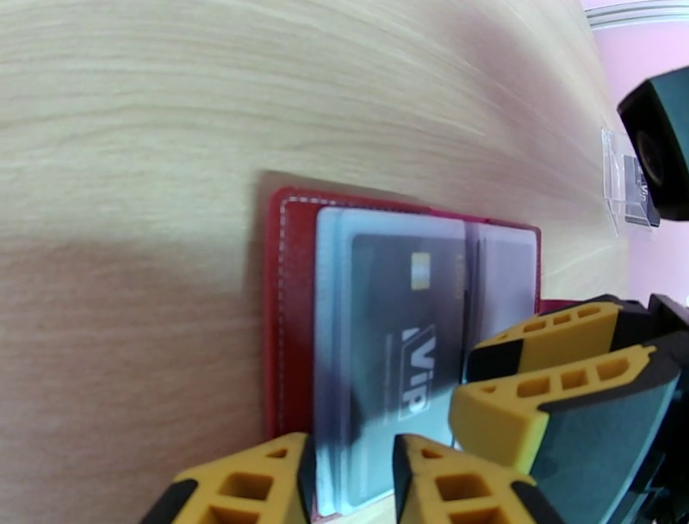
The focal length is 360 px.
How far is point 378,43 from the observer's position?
110 mm

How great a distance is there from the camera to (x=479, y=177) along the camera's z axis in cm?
14.7

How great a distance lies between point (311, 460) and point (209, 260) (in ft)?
0.187

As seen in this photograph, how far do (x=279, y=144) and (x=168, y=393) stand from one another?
0.069 meters

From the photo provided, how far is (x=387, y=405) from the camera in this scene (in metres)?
0.105

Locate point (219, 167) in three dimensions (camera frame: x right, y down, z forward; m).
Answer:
(-0.031, -0.024, 0.081)

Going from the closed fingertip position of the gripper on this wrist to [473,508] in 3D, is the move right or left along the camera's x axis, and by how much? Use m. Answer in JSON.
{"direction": "right", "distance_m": 0.022}

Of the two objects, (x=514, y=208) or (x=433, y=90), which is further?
(x=514, y=208)

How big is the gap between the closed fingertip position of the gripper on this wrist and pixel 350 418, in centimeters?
0.9

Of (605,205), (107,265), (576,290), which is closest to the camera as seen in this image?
(107,265)

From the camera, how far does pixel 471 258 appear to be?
0.129 m

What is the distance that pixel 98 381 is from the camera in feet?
0.210

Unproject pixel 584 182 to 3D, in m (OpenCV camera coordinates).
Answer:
(0.207, -0.076, 0.258)

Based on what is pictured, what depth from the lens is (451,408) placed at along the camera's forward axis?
4.10 inches

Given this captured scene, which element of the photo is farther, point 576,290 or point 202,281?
point 576,290

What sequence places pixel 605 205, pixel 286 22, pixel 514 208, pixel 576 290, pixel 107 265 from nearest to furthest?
1. pixel 107 265
2. pixel 286 22
3. pixel 514 208
4. pixel 576 290
5. pixel 605 205

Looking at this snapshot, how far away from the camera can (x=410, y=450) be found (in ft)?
0.256

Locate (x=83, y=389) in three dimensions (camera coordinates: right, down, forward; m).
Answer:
(-0.061, 0.027, 0.061)

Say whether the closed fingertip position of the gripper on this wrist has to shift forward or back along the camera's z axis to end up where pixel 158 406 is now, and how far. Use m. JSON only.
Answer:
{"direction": "back", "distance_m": 0.017}

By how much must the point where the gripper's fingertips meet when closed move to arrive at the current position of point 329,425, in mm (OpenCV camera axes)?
(-8, -5, 4)

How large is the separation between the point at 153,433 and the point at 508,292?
145 mm

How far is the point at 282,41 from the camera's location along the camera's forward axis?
0.288 ft

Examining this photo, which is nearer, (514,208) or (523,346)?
(523,346)

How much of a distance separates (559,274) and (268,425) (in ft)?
0.687

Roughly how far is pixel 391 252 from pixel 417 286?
1.5 cm

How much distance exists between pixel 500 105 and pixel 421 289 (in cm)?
11.8

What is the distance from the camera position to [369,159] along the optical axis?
10.9 centimetres
